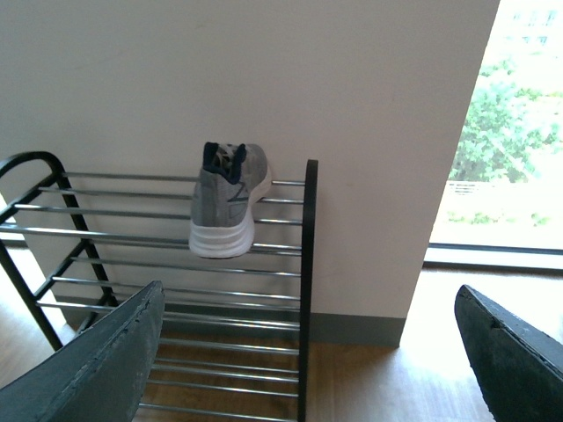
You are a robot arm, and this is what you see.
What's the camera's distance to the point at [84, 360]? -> 0.068 m
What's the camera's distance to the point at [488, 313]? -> 0.085 m
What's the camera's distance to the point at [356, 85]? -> 0.523 m
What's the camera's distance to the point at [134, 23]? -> 0.492 m
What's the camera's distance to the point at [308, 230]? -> 0.388 m
